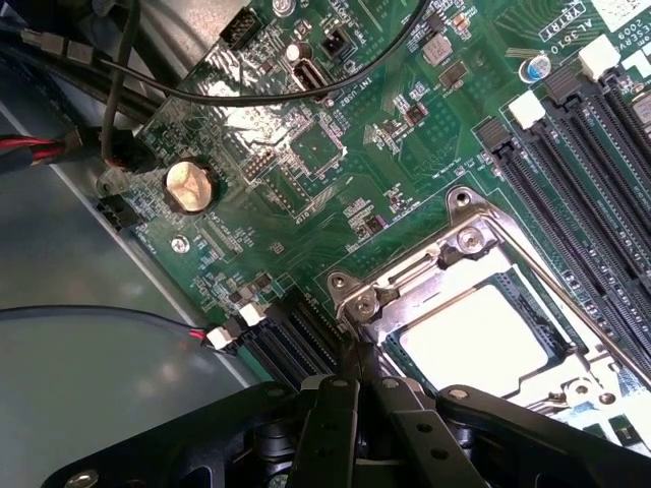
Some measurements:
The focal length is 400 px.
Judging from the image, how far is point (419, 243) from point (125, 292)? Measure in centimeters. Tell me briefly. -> That's roughly 11.8 cm.
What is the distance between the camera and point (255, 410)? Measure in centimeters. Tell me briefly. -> Looks like 9.8 cm.
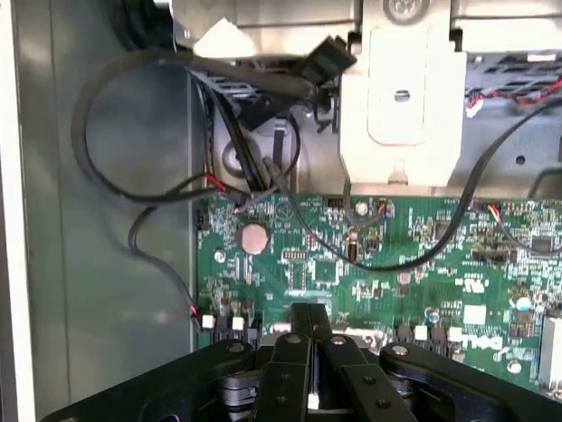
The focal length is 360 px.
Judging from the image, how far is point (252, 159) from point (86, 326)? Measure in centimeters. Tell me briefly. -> That's roughly 14.5 cm.
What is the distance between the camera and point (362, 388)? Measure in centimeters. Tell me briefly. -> Looks like 8.0 cm.
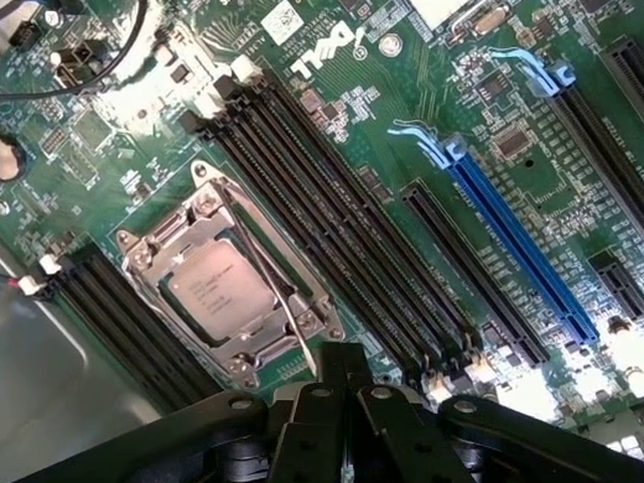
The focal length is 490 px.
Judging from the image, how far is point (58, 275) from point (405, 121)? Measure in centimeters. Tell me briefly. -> That's roughly 17.6 cm.
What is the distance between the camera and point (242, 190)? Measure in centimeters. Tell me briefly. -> Looks like 20.9 cm.
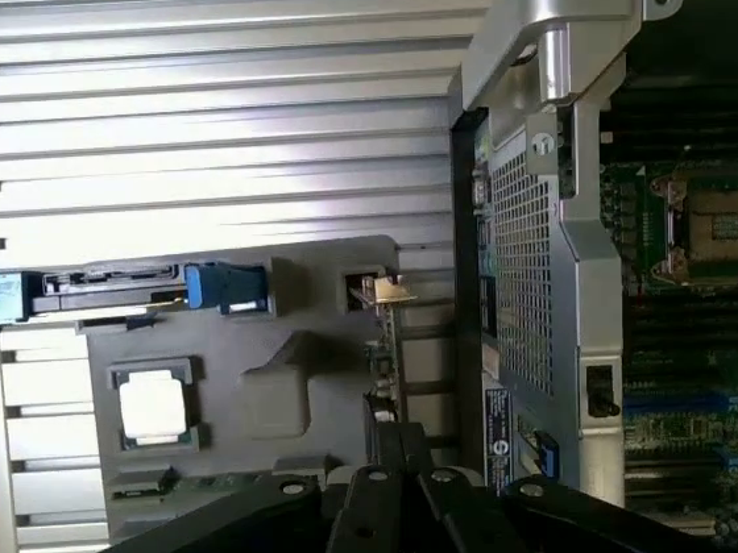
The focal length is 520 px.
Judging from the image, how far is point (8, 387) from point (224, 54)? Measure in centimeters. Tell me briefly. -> That's roughly 27.5 cm.
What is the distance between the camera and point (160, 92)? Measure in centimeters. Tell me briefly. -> Looks like 35.1 cm.
